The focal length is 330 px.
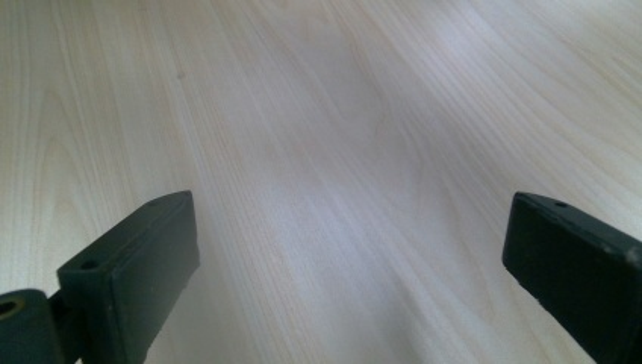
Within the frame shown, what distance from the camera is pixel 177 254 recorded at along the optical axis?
0.08 metres

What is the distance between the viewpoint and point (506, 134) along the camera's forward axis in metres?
0.19

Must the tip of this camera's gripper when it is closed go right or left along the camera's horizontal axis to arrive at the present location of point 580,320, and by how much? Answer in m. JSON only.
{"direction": "right", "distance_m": 0.048}

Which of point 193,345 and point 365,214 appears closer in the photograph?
point 193,345

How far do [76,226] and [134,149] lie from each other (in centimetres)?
5.0

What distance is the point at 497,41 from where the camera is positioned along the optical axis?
230 mm

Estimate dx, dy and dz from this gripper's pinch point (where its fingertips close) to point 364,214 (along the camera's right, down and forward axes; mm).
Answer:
(14, 10, 58)

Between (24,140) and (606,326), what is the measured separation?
265mm

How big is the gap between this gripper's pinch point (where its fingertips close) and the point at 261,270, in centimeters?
6.8

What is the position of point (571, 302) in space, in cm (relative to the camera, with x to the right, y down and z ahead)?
(5.6, 2.7, 7.3)

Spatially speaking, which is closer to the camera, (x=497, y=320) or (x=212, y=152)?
(x=497, y=320)

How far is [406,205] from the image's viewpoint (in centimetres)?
17.3

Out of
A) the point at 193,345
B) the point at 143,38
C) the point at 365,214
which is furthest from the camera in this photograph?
the point at 143,38

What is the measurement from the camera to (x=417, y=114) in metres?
0.20

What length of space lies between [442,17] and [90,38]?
0.25 metres

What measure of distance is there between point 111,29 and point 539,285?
286mm

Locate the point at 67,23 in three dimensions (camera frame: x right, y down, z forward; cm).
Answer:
(-18.2, -11.4, 23.5)

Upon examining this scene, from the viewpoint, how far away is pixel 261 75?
8.41 inches

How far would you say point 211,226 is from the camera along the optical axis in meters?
0.17

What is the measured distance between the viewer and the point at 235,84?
210mm

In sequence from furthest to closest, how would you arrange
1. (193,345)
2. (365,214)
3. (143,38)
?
(143,38), (365,214), (193,345)

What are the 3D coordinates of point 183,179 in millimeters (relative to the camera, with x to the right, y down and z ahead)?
(-74, -1, 178)

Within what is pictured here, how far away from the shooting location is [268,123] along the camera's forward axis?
0.20 m

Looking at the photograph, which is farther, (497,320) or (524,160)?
(524,160)

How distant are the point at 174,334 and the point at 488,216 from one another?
0.16 meters

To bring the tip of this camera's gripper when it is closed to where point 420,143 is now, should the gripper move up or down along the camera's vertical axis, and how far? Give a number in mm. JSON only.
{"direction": "up", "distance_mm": 29}

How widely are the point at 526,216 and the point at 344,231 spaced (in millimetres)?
92
